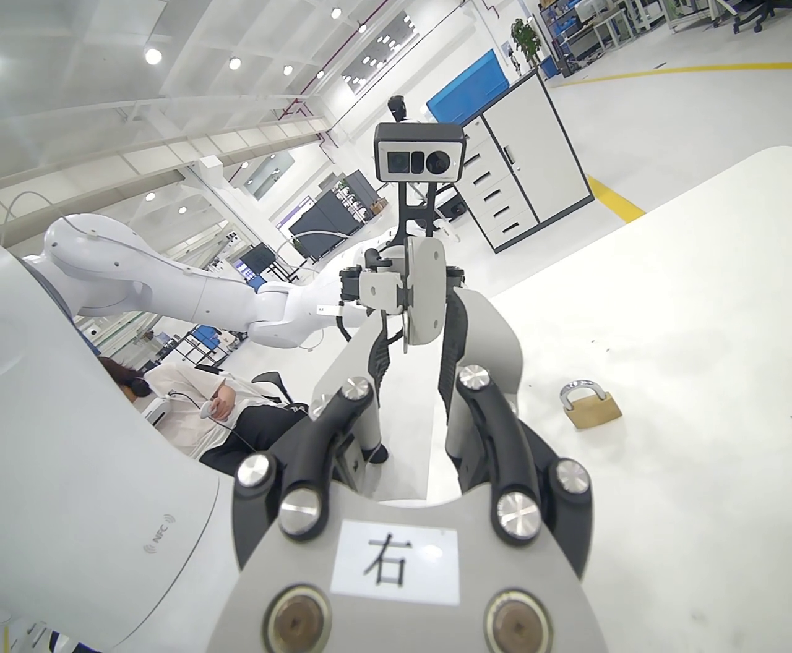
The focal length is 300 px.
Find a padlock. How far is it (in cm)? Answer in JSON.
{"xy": [591, 410], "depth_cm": 27.9}
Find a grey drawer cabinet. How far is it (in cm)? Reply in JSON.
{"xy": [526, 167], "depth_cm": 202.0}
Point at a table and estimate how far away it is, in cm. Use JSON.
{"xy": [680, 279], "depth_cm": 33.2}
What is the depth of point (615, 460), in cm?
24.8
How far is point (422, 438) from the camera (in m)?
1.53
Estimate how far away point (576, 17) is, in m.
4.63
